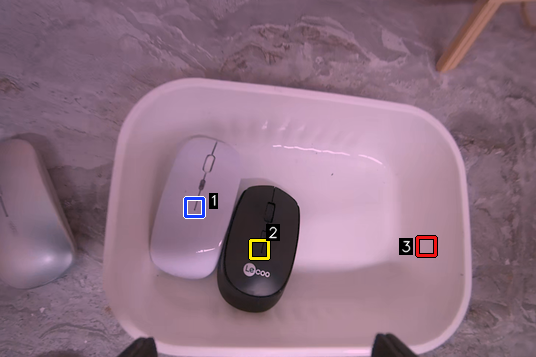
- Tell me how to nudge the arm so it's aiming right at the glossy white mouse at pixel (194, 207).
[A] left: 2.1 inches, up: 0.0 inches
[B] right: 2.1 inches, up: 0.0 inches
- [A] left: 2.1 inches, up: 0.0 inches
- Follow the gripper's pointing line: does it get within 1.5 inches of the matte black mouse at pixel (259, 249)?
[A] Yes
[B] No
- [A] Yes
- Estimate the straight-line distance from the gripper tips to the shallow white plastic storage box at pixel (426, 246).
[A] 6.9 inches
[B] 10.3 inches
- [A] 6.9 inches
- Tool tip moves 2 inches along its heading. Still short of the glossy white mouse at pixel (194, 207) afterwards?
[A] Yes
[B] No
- [A] Yes
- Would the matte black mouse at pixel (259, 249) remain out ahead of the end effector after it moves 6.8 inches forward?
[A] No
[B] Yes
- [A] No
